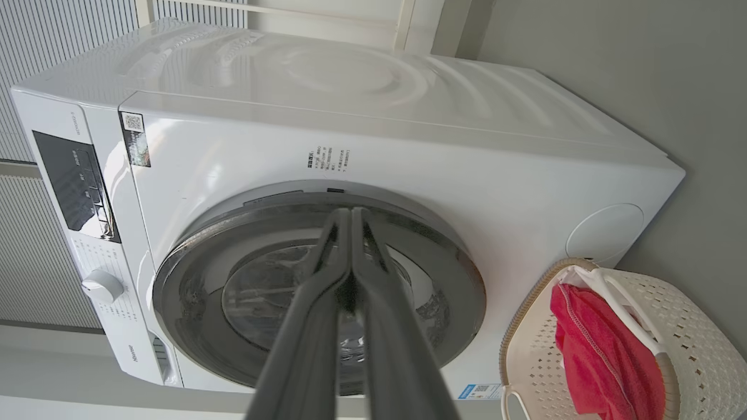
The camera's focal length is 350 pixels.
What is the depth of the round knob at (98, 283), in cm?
53.5
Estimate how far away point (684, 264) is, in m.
0.454
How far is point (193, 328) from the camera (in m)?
0.541
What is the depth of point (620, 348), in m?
0.408
